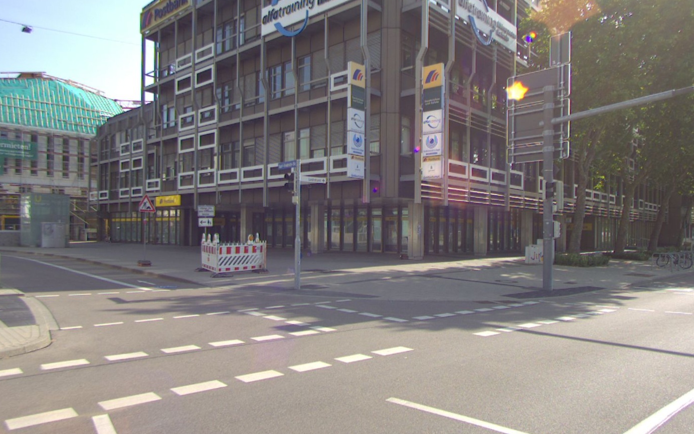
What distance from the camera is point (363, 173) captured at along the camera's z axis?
23.3 meters

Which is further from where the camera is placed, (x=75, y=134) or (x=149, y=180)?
(x=75, y=134)

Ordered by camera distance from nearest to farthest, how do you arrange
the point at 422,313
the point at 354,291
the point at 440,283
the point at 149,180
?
the point at 422,313, the point at 354,291, the point at 440,283, the point at 149,180

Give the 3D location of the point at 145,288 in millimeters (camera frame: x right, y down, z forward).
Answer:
(-5765, 1952, 13947)

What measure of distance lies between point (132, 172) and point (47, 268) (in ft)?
102

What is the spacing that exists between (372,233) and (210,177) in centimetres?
1172

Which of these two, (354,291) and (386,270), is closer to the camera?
(354,291)

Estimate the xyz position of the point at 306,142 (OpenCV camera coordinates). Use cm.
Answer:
(-231, -410, 2857)

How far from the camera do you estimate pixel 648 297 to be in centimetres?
1360

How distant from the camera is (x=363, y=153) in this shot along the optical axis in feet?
76.6

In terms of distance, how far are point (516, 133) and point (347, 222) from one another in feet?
63.3

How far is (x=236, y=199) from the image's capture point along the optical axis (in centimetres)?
3205

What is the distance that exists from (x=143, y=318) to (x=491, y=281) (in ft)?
37.9

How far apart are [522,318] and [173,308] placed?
696 centimetres

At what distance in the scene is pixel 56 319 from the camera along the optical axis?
861 cm

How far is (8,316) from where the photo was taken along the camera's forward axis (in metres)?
8.60

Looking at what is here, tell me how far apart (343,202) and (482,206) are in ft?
29.1

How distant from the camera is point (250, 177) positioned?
2949 cm

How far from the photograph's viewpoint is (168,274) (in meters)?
17.3

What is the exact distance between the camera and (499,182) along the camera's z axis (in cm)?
3260

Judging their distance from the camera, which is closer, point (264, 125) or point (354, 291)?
point (354, 291)

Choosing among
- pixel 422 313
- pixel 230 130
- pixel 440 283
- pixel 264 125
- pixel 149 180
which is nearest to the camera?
pixel 422 313

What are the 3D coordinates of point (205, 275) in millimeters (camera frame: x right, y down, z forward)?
(-4935, 1947, 17106)
